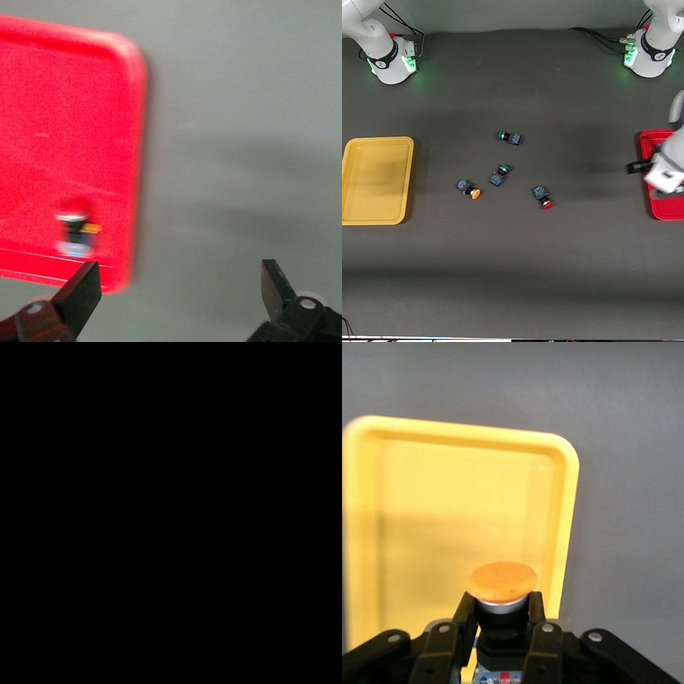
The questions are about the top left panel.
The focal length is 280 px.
(1) The red button at column 76, row 229, left of the hand or right of it? Tell me briefly.
Solution: Left, judging by the image.
(2) left or right for the red tray at column 33, row 107
Tell me briefly.
Solution: Left, I think.
(3) What depth does the camera see the red tray at column 33, row 107 at? A rough figure will do. Tell me briefly.
Solution: Roughly 32 cm from the viewpoint.
(4) Estimate how much forward motion is left before the fingertips come level with the red button at column 76, row 229. A rough figure will do. Tell me briefly.
Solution: Around 19 cm to go.
(5) To aim the TCP right at the red tray at column 33, row 107, is that up or down in the image? Answer in a sentence.
Solution: I'd say up.
